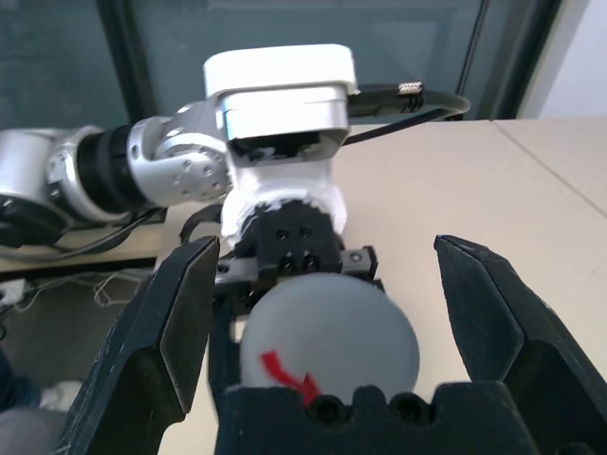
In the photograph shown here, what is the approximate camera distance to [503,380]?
3.20 inches

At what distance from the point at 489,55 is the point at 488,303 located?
1.75m

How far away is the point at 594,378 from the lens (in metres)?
0.07

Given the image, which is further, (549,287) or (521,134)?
(521,134)

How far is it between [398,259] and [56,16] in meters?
1.40

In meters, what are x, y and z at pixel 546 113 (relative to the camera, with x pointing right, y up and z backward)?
(1.012, 0.456, -1.501)

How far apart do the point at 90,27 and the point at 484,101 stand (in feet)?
5.16

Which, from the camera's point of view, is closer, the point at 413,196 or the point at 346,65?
the point at 346,65

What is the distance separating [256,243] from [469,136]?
64.8 centimetres

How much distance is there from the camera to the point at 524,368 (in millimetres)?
78

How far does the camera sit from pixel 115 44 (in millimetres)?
1249

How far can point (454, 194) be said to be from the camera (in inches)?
21.47

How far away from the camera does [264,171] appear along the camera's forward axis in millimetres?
194

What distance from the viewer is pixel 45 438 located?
1.408 feet

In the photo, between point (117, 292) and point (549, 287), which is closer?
point (549, 287)

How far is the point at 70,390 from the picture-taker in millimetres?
1035

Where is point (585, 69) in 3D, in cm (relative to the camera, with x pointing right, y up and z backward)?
(107.5, 58.2, -138.2)
